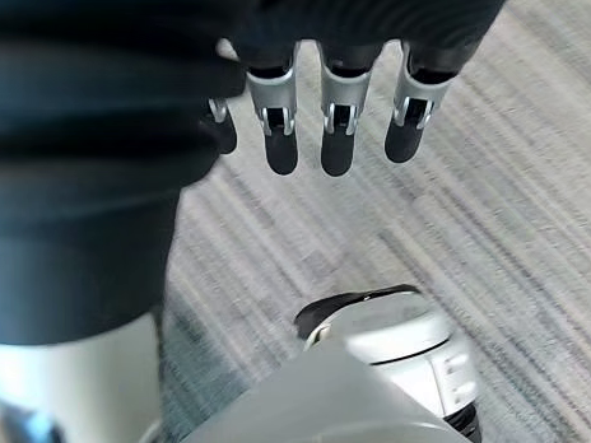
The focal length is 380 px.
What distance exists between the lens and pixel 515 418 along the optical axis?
0.46 m

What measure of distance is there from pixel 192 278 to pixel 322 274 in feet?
0.61

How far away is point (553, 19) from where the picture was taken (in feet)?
1.90

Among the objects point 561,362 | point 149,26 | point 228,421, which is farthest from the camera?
point 561,362

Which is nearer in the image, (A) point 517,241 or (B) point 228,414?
(B) point 228,414

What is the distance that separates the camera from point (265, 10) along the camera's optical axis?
0.221 ft

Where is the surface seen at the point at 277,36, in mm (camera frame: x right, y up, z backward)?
(-3, 33, -74)

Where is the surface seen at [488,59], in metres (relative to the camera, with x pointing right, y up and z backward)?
(0.279, 0.233, -0.574)

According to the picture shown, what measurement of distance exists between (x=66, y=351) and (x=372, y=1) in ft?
0.25

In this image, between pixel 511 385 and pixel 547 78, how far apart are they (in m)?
0.43

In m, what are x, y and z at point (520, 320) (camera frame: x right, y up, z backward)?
(0.303, -0.133, -0.495)

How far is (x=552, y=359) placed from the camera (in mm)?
474

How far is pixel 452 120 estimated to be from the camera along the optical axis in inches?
21.95

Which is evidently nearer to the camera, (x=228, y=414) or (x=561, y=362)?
(x=228, y=414)

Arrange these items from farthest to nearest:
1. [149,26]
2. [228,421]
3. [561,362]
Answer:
[561,362], [228,421], [149,26]

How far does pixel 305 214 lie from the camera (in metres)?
0.56

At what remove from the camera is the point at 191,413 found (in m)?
0.52

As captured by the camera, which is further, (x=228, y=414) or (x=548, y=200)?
(x=548, y=200)

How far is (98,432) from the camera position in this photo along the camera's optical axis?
0.07 meters

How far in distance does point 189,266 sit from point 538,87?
1.826 ft

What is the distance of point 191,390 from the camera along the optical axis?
0.53 meters

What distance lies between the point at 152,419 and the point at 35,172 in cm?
5.1

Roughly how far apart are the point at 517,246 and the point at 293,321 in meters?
0.33
